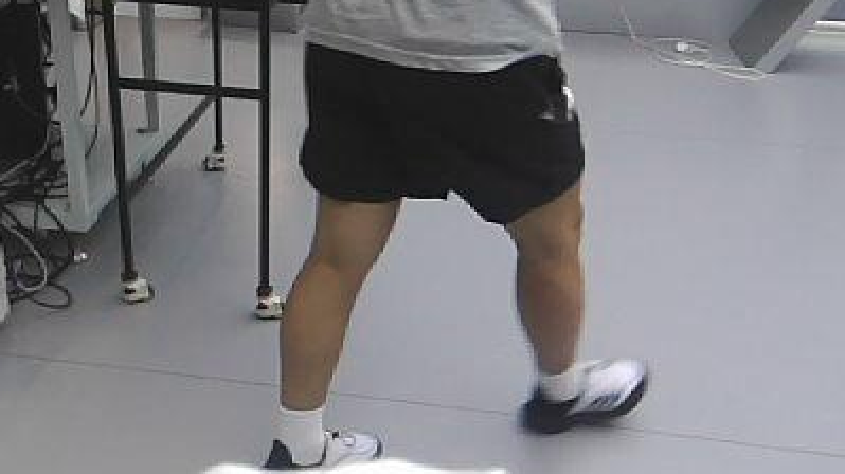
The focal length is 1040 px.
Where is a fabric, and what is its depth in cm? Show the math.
Pixel: (397, 134)
Edge pixels: (308, 129), (583, 143)
Apparent size = √((583 - 308)² + (143 - 129)²) = 275 px
Physical size ≈ 41.7 cm
Distance = focal length × physical size / apparent size = 1040 × 41.7 / 275 = 157.7 cm
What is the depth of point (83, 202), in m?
2.753
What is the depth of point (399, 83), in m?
1.504
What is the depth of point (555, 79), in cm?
149.3
